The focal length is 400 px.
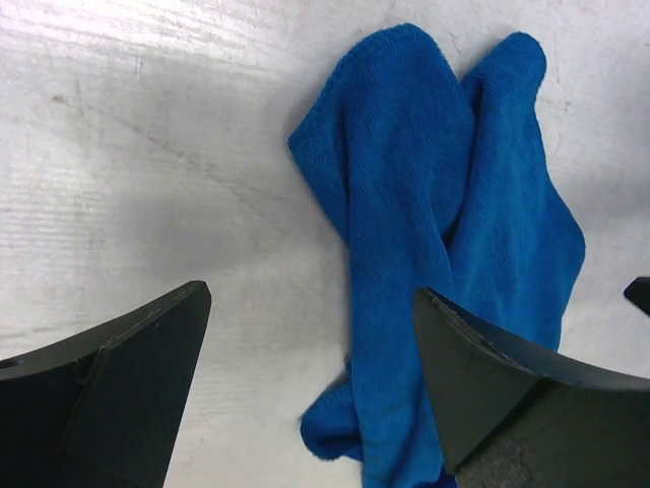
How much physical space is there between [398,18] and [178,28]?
0.092 meters

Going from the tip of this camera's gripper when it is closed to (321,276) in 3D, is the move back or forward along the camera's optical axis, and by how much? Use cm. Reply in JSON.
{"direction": "forward", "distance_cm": 5.8}

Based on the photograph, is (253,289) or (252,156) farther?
(253,289)

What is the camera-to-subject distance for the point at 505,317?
0.246 metres

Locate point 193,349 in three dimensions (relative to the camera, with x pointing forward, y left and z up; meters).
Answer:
(0.135, 0.044, -0.034)

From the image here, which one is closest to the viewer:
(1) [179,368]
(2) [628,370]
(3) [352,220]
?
(1) [179,368]

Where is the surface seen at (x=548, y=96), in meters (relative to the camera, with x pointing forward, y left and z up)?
(0.213, -0.122, 0.082)

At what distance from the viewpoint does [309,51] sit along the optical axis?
164 mm

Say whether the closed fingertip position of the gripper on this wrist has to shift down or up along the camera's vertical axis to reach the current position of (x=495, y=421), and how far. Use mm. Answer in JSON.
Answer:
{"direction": "down", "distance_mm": 17}

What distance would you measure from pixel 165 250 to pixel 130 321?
78mm

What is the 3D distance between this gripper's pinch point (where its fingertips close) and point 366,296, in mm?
64

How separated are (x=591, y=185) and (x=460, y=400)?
21.9 centimetres

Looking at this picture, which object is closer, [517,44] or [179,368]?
[179,368]

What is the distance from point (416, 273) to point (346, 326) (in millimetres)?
51

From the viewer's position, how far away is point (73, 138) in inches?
5.81

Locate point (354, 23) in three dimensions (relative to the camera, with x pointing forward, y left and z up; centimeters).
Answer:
(16.6, -1.3, 9.4)

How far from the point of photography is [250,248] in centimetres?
18.8

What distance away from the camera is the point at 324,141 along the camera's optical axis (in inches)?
6.74

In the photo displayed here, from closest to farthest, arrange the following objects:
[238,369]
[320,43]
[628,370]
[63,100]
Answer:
[63,100] < [320,43] < [238,369] < [628,370]

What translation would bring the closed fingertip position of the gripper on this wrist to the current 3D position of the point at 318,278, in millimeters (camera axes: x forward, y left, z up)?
(58, -3, 2)

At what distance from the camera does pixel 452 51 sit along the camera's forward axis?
0.608ft

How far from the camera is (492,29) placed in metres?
0.188

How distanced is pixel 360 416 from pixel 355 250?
4.29 inches

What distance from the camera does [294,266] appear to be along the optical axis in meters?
0.200

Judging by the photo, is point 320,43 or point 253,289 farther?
point 253,289

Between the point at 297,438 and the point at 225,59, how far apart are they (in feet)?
0.700

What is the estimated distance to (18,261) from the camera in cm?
15.7
